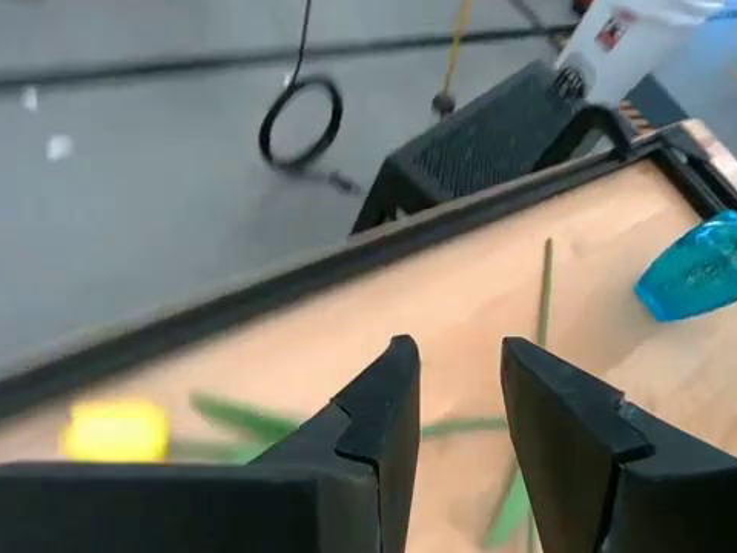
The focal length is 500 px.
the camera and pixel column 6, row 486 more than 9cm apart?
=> No
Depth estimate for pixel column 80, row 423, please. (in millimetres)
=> 242mm
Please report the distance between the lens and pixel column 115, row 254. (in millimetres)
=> 1245mm
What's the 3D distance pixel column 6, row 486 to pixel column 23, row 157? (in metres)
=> 1.548m
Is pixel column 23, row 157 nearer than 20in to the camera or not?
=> No
